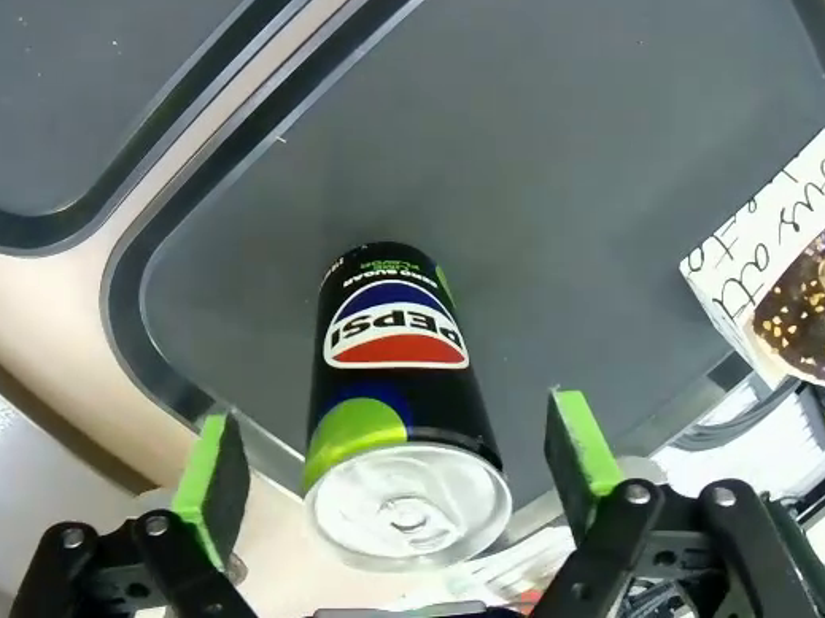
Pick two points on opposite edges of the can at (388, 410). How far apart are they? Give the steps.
Real span ≈ 4.7 cm
Edges: (309, 434), (477, 383)
Span in the image = √((477 − 309)² + (434 − 383)²) = 176 px
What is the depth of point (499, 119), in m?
0.207
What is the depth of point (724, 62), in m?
0.200
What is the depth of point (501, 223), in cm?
22.6
